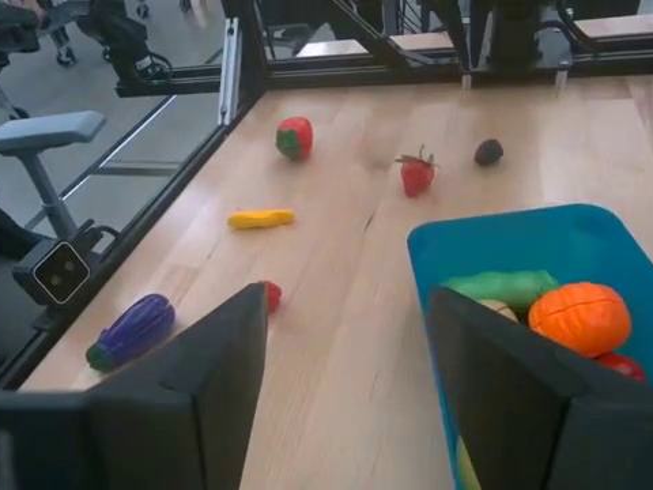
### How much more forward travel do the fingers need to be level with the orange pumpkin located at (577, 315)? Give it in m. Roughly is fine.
0.13 metres

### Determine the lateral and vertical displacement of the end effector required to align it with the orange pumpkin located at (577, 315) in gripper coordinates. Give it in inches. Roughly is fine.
right 6 inches, down 3 inches

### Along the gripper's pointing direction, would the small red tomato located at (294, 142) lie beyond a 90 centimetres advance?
no

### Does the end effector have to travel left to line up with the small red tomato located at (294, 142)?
yes

